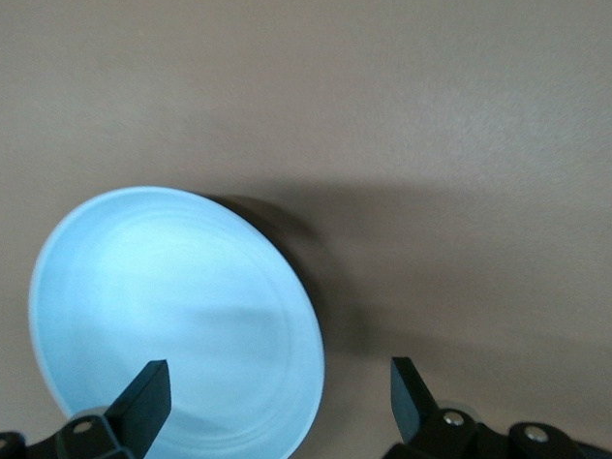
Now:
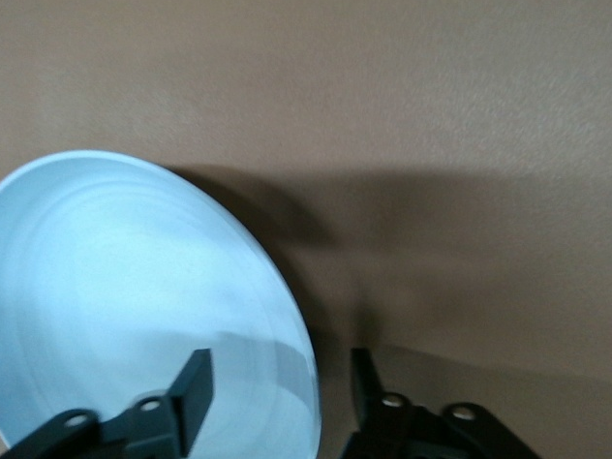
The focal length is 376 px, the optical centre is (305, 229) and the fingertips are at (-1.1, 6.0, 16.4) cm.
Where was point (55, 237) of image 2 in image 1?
[112, 248]
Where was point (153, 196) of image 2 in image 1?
[196, 218]
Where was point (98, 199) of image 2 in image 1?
[151, 220]
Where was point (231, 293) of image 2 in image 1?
[253, 284]
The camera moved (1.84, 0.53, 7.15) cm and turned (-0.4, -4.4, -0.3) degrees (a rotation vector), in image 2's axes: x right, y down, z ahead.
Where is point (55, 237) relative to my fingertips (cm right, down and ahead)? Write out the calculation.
Match in image 1: (112, 248)
Lens distortion: small
Without the rotation = (112, 248) rotated by (0.4, 4.4, 0.3) degrees = (147, 244)
Disparity in x = 147 − 55 = 92 px
Pixels from centre = 147 − 305 = -158 px
Depth = (focal length × move right − pixels from centre × move ahead) ÷ disparity = (376 × 1.84 − (-158) × 7.15) ÷ 92 = (691.84 − (-1129.7)) ÷ 92 = 1821.54 ÷ 92 = 19.8 cm
Right of the camera ≈ -13.3 cm
Down from the camera ≈ 0.5 cm
Offset = (right, down, depth) − fingertips = (-13.3, 0.5, 19.8) − (-1.1, 6.0, 16.4) = (-12.2, -5.5, 3.4) cm
Between the fingers? no
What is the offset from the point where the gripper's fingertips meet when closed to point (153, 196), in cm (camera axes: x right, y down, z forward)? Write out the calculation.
Match in image 1: (196, 218)
Lens distortion: small
Without the rotation = (196, 218) rotated by (0.4, 4.4, 0.3) degrees = (227, 215)
Disparity in x = 227 − 153 = 74 px
Pixels from centre = 227 − 305 = -78 px
Depth = (focal length × move right − pixels from centre × move ahead) ÷ disparity = (376 × 1.84 − (-78) × 7.15) ÷ 74 = (691.84 − (-557.7)) ÷ 74 = 1249.54 ÷ 74 = 16.9 cm
Right of the camera = (x − centre x) × depth ÷ focal length = (153 − 305) × 16.9 ÷ 376 = -6.8 cm
Down from the camera = (y − centre y) × depth ÷ focal length = (196 − 229) × 16.9 ÷ 376 = -1.5 cm
Offset = (right, down, depth) − fingertips = (-6.8, -1.5, 16.9) − (-1.1, 6.0, 16.4) = (-5.7, -7.5, 0.5) cm
Between the fingers? no
